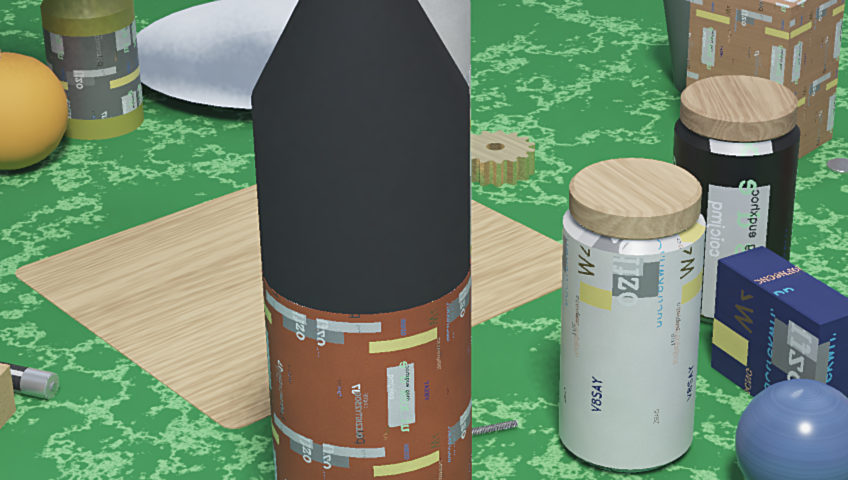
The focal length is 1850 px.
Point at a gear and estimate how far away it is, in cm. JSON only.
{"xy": [501, 158], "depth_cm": 120.0}
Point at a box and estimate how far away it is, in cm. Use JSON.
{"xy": [777, 324], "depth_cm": 93.5}
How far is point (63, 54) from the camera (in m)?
1.25
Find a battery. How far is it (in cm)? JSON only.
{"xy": [33, 381], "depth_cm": 97.3}
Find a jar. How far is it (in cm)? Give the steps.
Location: (630, 313)
Edge pixels: (624, 471), (636, 158)
Apparent span = √((636 - 624)² + (471 - 158)²) = 313 px
Real span ≈ 15.2 cm
Distance from the camera = focal length × real span / apparent span = 1850 × 15.2 / 313 = 89.8 cm
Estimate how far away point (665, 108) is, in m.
1.31
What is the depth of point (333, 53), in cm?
70.6
